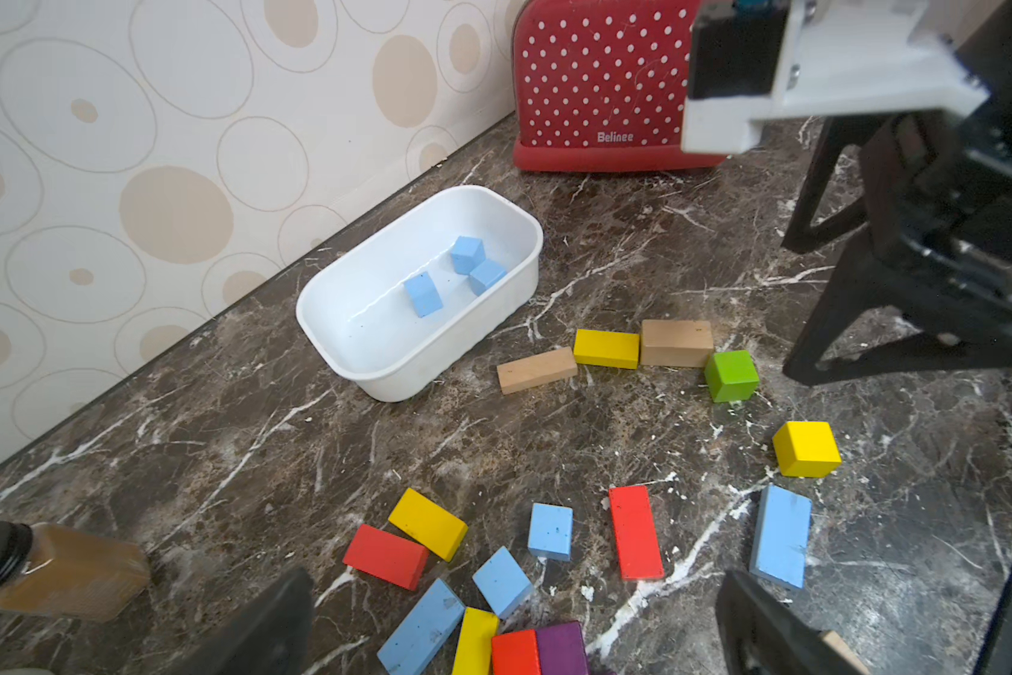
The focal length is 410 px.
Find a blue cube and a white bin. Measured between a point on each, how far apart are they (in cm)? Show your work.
Blue cube: pixel (501, 582), depth: about 27.9 cm
White bin: pixel (379, 382), depth: about 35.4 cm
Gap across the image: about 16.6 cm
Depth gap = 35.4 - 27.9 = 7.5 cm
Straight-line distance = sqrt(gap across the image^2 + depth gap^2) = sqrt(16.6^2 + 7.5^2) = 18.2 cm
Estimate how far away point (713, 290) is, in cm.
42.5
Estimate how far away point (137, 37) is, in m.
0.383
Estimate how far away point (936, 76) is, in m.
0.130
